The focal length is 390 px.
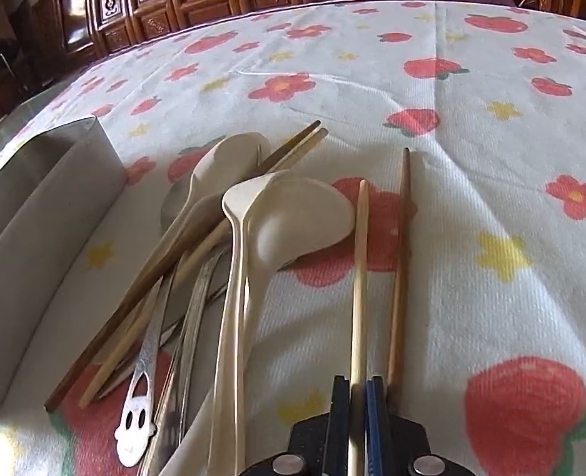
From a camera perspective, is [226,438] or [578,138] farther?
[578,138]

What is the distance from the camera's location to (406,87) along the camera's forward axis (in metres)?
0.268

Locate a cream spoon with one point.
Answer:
[235,311]

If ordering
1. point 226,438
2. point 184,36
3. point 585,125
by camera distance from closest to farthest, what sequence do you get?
point 226,438, point 585,125, point 184,36

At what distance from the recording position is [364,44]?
1.160 feet

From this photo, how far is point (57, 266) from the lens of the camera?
0.689 ft

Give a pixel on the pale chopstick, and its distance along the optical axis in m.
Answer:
(358, 311), 0.141 m

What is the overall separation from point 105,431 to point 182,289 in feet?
0.244

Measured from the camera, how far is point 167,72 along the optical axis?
448 millimetres

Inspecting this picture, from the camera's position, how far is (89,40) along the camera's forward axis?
4.611 feet

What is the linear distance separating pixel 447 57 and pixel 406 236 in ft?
0.748

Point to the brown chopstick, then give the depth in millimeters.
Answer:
(399, 274), 152 millimeters

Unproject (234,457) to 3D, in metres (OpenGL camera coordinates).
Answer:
(-0.022, -0.073, -0.115)

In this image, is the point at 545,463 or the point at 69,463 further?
the point at 69,463

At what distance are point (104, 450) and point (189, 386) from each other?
1.97 inches

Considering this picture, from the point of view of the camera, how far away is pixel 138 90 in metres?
0.434

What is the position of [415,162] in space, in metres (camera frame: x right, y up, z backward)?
(0.066, 0.043, -0.203)

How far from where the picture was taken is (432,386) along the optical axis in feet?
0.388

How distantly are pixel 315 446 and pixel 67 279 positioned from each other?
0.651 feet

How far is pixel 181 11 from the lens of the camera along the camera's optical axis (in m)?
1.224
